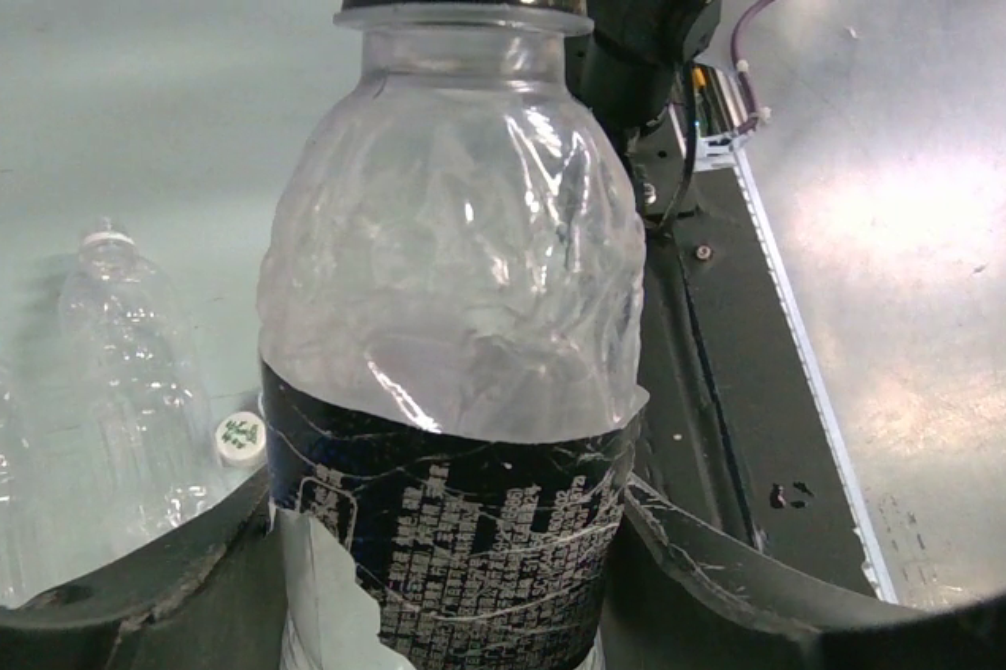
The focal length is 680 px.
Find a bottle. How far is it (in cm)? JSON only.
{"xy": [450, 289], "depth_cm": 8.6}
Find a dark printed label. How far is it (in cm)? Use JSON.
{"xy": [469, 521], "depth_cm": 8.9}
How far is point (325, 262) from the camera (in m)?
0.090
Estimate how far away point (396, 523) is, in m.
0.090
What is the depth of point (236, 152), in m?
0.477
